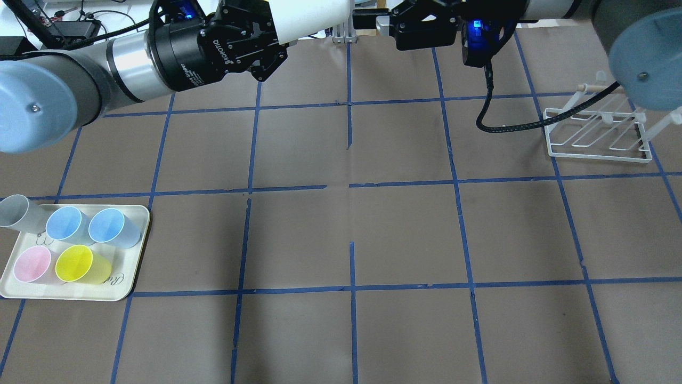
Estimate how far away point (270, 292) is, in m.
0.79
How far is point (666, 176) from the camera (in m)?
0.85
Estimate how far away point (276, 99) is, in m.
1.00
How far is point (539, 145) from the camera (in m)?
0.90
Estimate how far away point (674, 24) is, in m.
0.27
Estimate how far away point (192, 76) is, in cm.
43.1
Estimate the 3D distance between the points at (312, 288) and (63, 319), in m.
0.54
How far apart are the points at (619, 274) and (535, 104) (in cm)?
43.7
